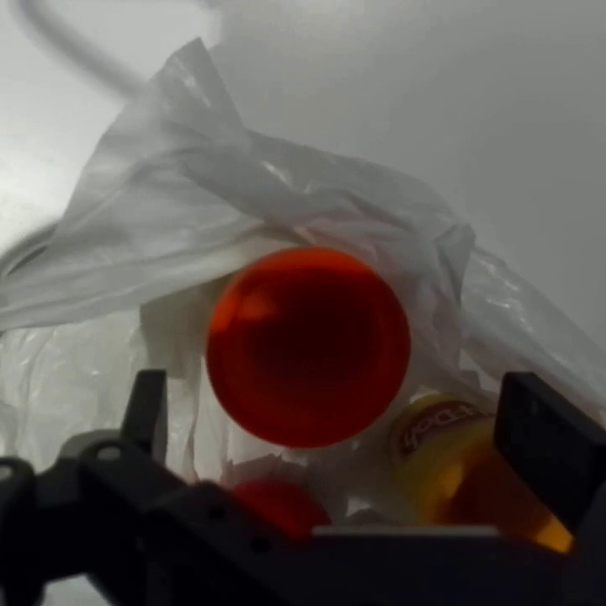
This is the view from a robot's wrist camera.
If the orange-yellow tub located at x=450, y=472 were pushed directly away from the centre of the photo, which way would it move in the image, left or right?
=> right
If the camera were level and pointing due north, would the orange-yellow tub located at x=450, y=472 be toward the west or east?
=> east
